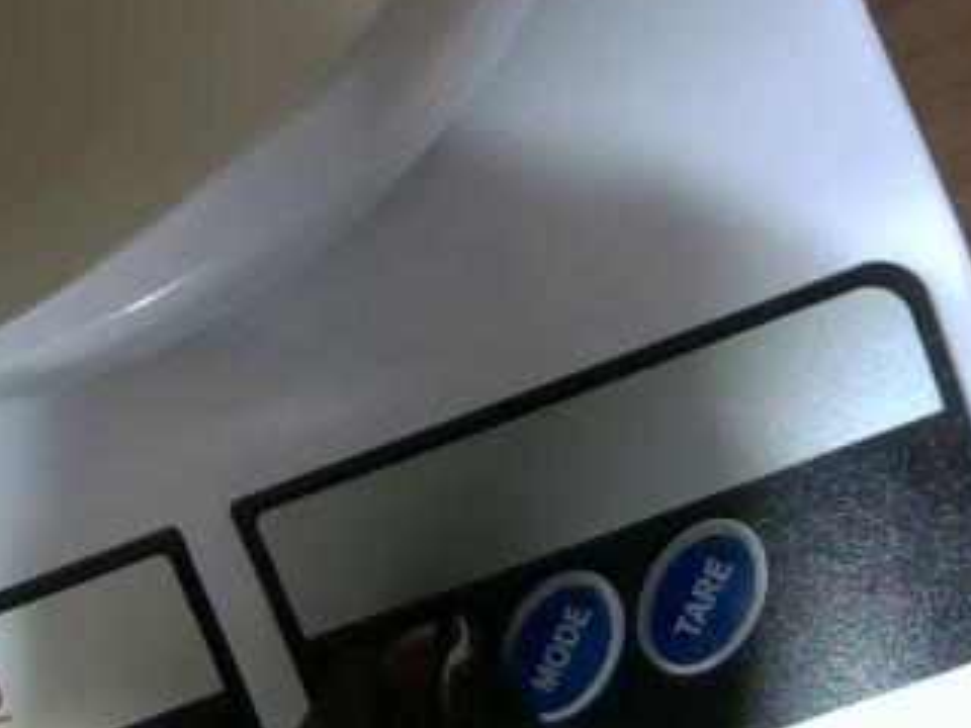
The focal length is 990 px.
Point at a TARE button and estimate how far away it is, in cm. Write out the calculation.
Location: (705, 586)
Opposite edges: (667, 667), (739, 523)
Size in pixels = sqrt((739 - 667)^2 + (667 - 523)^2) = 161 px
Actual size ≈ 1.5 cm
Distance from the camera = focal length * actual size / size in pixels = 990 * 1.5 / 161 = 9.2 cm
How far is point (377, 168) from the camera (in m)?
0.094
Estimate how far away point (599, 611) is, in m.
0.093
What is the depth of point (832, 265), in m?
0.091
